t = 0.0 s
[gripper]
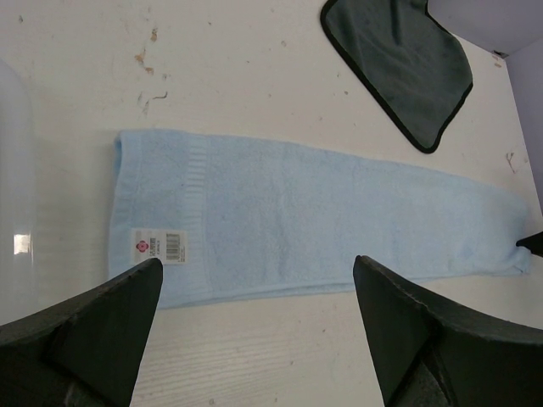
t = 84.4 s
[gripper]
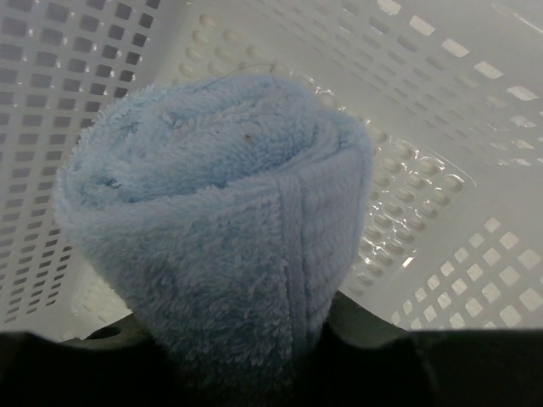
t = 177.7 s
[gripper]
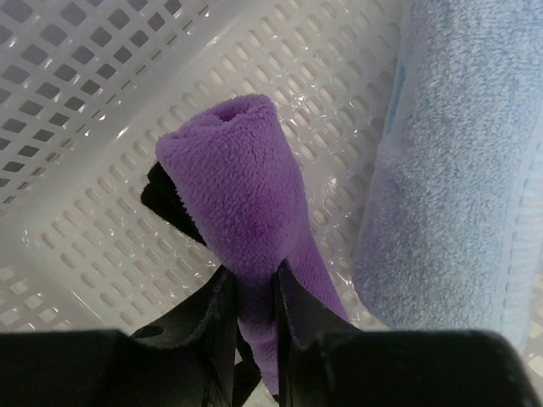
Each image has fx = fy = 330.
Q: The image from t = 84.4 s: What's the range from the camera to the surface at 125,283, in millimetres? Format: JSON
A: {"result_mm": 69}
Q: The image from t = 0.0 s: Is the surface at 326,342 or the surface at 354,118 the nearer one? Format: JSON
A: {"result": "surface at 326,342"}
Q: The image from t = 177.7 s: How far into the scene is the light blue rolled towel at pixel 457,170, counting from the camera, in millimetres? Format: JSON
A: {"result_mm": 117}
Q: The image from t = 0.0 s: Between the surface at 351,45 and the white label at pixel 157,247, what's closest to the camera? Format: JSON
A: {"result": "white label at pixel 157,247"}
